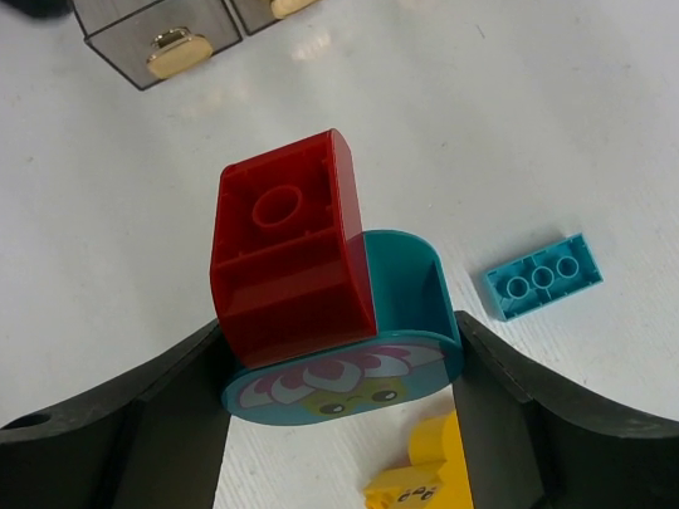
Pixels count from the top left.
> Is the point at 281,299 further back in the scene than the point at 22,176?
nope
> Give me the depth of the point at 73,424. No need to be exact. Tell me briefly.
7 centimeters from the camera.
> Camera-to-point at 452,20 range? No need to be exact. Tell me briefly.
Close to 33 centimeters.
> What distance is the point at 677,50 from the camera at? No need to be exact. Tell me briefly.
Depth: 31 centimeters.
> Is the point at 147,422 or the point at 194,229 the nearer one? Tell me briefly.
The point at 147,422 is nearer.
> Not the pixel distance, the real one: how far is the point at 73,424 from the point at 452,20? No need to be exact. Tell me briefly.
About 33 centimeters apart.
